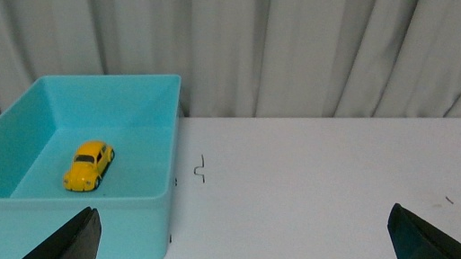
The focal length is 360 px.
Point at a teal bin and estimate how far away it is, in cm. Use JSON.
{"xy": [12, 174], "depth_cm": 49.6}
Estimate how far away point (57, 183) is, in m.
0.51
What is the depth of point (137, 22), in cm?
56.1
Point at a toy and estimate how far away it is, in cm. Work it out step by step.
Pixel: (93, 156)
Opposite edges: (75, 190), (101, 141)
Span in pixels = sqrt((101 - 75)^2 + (190 - 141)^2) = 55 px
Real span ≈ 7.7 cm
Distance = focal length * real span / span in pixels = 360 * 7.7 / 55 = 50.4 cm
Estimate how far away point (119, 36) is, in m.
0.57
